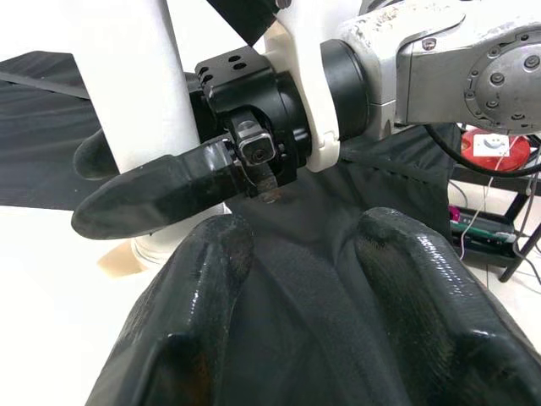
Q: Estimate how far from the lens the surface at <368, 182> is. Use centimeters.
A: 25.8 cm
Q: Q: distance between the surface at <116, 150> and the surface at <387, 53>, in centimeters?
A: 11.1 cm
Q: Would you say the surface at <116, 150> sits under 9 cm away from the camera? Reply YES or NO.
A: NO
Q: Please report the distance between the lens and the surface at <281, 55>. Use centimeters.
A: 12.8 cm
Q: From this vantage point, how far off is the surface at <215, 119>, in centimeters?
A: 13.3 cm
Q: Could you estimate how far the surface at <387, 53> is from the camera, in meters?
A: 0.136 m
